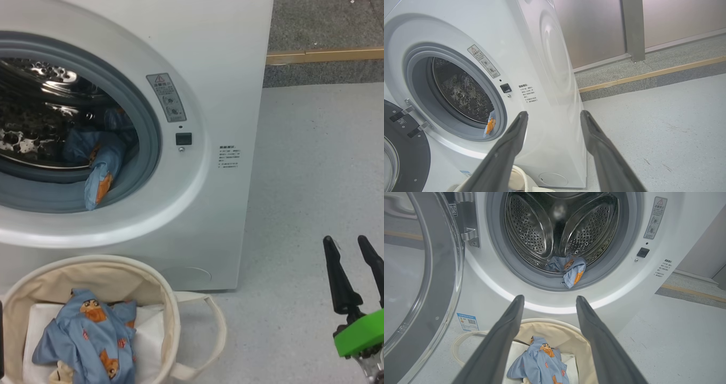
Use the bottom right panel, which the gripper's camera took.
[request] what depth is the clothes seen at column 540, row 365 at
(Unit: cm) Digits only.
[reply] 34.3
[request] Now find how far the spot at pixel column 641, row 300 is from the clothes seen at column 540, row 365. (Unit: cm) Digits only.
[reply] 34.6
[request] please estimate depth for the spot at pixel column 641, row 300
(Unit: cm) Digits only.
[reply] 39.3
[request] Camera distance of the spot at pixel column 646, row 263 (cm)? Digits only.
[reply] 33.0
[request] How far back from the lens is the spot at pixel column 526, row 351 (cm)? Digits only.
[reply] 36.8
[request] Could you work out the distance between the spot at pixel column 568, row 372 and the spot at pixel column 634, row 345 (cm)? Digits only.
[reply] 44.0
[request] Tell me how far it is between the spot at pixel column 620, row 323 and the spot at pixel column 530, row 360. (Unit: cm) Digits only.
[reply] 32.7
